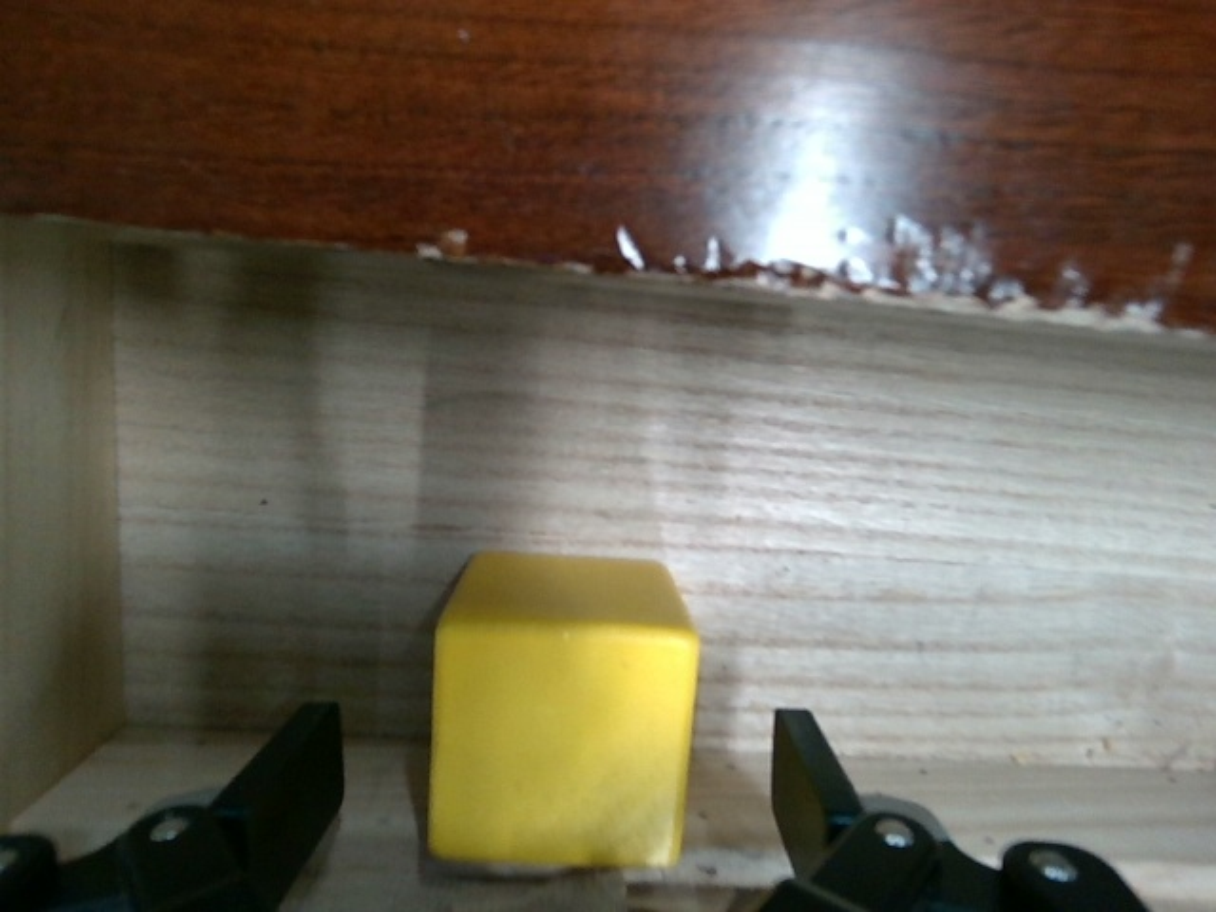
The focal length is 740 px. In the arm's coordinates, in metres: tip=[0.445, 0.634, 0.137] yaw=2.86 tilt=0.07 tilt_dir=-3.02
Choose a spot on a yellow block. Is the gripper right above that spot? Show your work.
Yellow block: pixel (563, 654)
Going straight down, the gripper lands at: (564, 726)
Error right in the picture ≈ 0.000 m
Error up in the picture ≈ 0.025 m
Picture right, in the arm's axes = (cos(yaw), sin(yaw)) = (cos(2.86), sin(2.86)) = (-0.961, 0.278)
Picture up, in the arm's axes = (-sin(yaw), cos(yaw)) = (-0.278, -0.961)
Move = error right · picture right + error up · picture up = 0.000 · (-0.961, 0.278) + 0.025 · (-0.278, -0.961) = (-0.007, -0.024) m
Target = tip + move = (0.445, 0.634) + (-0.007, -0.024) = (0.438, 0.610) m
Distance to move = √((-0.007)² + (-0.024)²) = 0.025 m
Lined up (within 0.02 m)? 0.025 ≥ 0.02, so no
